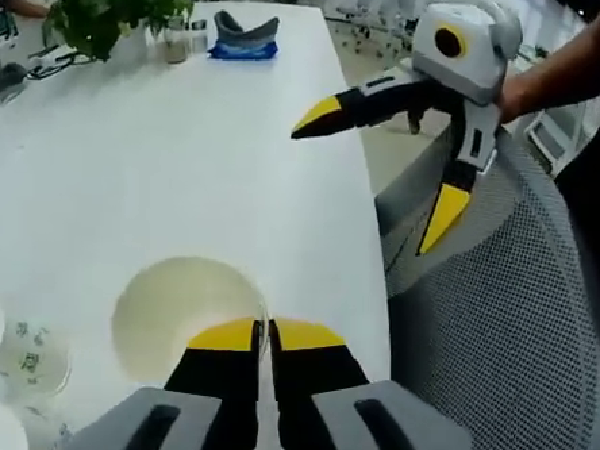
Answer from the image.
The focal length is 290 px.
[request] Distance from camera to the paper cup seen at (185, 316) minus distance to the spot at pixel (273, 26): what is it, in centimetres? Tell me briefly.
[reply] Roughly -44.9 centimeters.
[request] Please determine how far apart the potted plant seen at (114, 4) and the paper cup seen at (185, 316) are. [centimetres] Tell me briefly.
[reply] Best guess: 66.2 centimeters.
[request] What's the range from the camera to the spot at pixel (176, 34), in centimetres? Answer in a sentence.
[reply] I'd say 54.4 centimeters.
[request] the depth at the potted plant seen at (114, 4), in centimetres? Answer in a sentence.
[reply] The depth is 37.7 centimeters.
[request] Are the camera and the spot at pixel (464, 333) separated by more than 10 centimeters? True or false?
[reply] True
